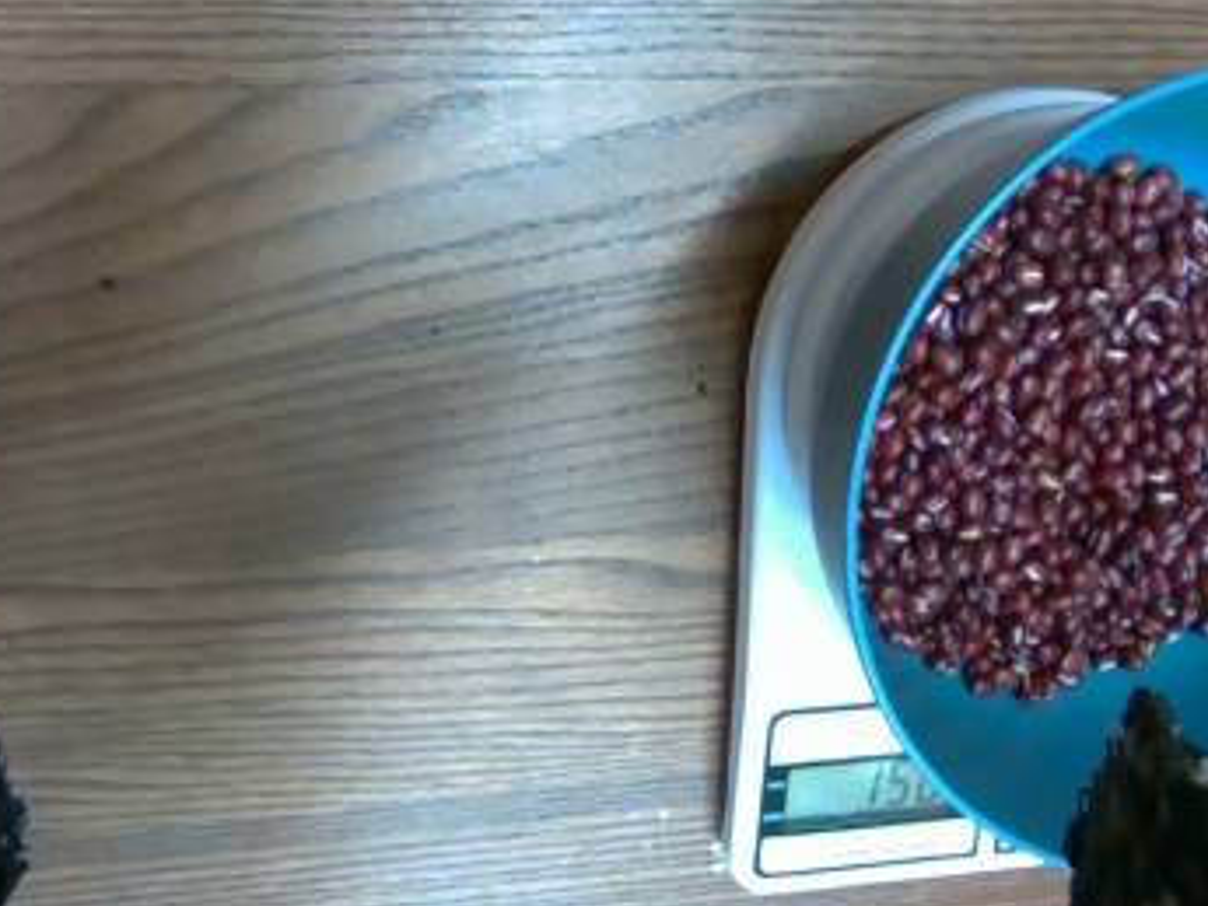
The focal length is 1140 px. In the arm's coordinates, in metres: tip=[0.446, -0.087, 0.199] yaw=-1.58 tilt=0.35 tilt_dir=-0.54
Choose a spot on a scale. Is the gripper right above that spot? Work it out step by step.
Scale: pixel (835, 816)
Going straight down, the gripper lands at: (420, 389)
Error right in the picture ≈ 0.113 m
Error up in the picture ≈ -0.122 m
Picture right, in the arm's axes = (cos(yaw), sin(yaw)) = (cos(-1.58), sin(-1.58)) = (-0.009, -1.000)
Picture up, in the arm's axes = (-sin(yaw), cos(yaw)) = (1.000, -0.009)
Move = error right × picture right + error up × picture up = 0.113 × (-0.009, -1.000) + (-0.122) × (1.000, -0.009) = (-0.123, -0.112) m
Target = tip + move = (0.446, -0.087) + (-0.123, -0.112) = (0.323, -0.199) m
Length of the move = √((-0.123)² + (-0.112)²) = 0.166 m
Lined up (within 0.02 m)? 0.166 ≥ 0.02, so no
